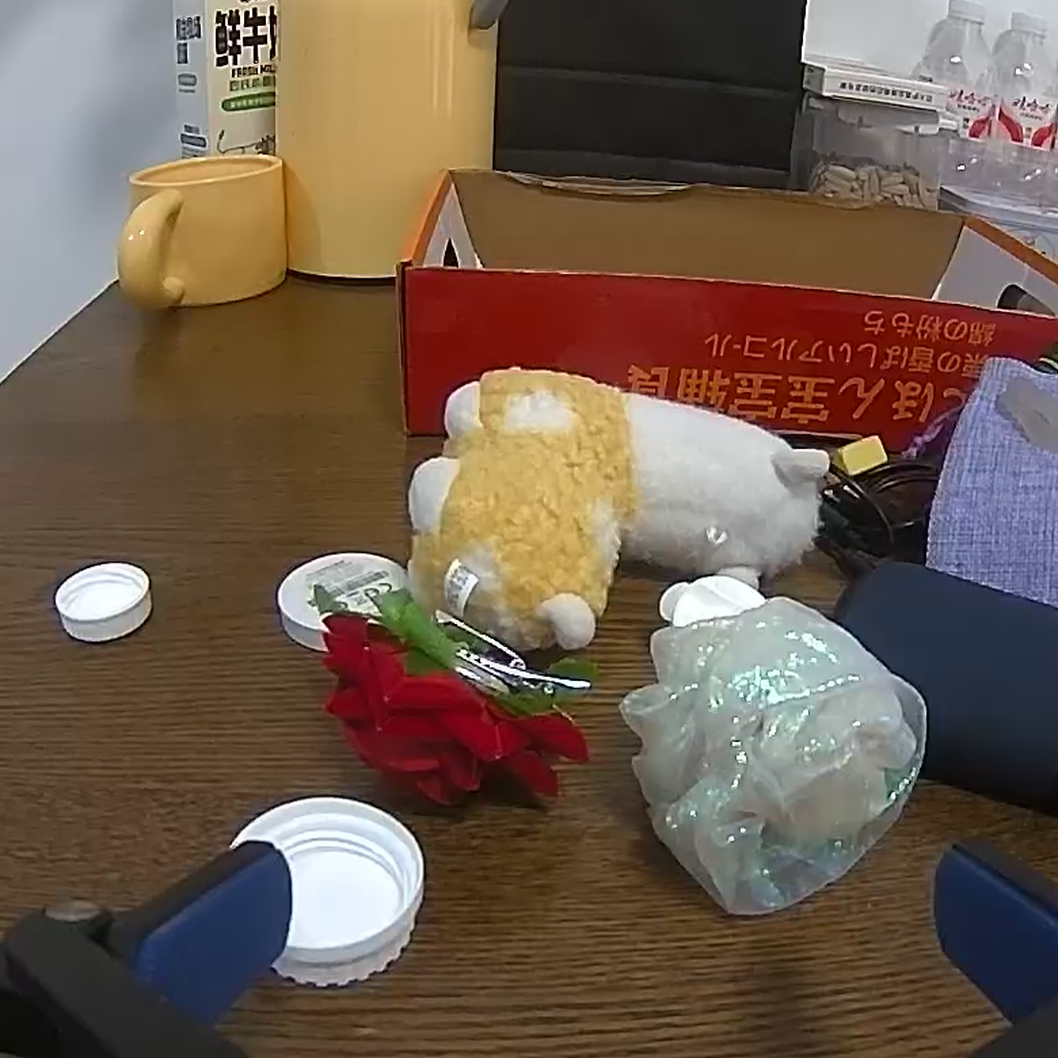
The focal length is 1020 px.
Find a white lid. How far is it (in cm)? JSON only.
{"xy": [345, 889], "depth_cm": 19.3}
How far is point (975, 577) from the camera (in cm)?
30.6
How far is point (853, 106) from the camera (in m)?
0.649
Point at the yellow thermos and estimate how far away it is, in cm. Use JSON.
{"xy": [385, 34], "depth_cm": 50.6}
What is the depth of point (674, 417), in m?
0.310
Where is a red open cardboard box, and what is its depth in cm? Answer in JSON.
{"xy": [758, 346], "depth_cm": 38.7}
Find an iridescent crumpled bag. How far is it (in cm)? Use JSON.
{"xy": [779, 753], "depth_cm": 19.3}
